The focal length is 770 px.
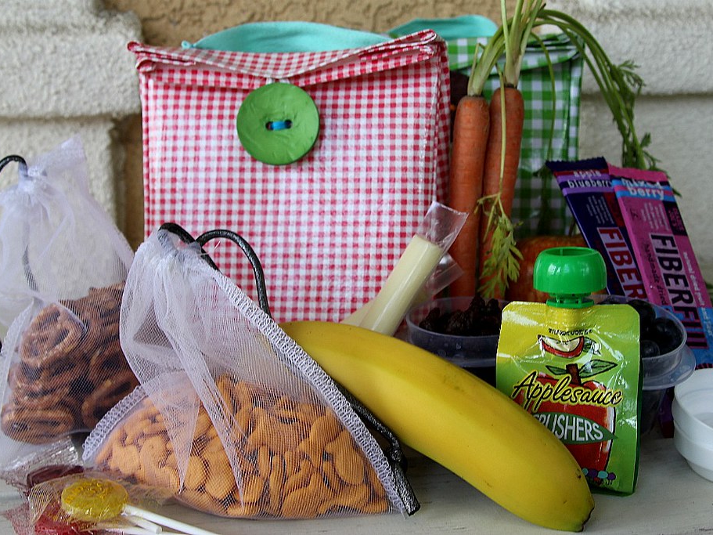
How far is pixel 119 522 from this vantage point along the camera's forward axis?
56 cm

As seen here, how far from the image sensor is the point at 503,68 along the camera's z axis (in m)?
0.94

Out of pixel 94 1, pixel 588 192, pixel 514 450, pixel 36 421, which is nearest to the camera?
pixel 514 450

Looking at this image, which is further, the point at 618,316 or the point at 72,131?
the point at 72,131

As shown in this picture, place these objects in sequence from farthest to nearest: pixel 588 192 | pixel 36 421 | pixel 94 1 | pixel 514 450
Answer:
pixel 94 1
pixel 588 192
pixel 36 421
pixel 514 450

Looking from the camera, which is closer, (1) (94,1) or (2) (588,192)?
(2) (588,192)

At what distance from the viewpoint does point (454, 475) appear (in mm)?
650

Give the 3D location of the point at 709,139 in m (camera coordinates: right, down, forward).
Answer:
(0.54, -0.20, 1.18)

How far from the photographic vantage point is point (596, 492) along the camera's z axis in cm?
61

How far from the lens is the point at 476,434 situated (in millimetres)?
570

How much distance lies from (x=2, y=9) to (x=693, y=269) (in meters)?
0.95

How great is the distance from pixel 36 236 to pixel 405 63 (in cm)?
43

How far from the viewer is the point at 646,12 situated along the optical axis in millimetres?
1117

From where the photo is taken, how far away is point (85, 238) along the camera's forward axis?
0.78m

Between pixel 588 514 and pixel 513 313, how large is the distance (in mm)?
162

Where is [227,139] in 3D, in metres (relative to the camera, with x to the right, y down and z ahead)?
(-0.15, -0.15, 0.92)

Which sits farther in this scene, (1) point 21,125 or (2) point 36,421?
(1) point 21,125

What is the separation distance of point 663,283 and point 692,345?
74mm

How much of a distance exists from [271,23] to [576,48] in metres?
0.40

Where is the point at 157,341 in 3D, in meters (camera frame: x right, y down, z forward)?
(-0.16, 0.06, 0.64)

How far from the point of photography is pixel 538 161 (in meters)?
1.02

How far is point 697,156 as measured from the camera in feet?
3.90

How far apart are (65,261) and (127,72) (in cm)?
41
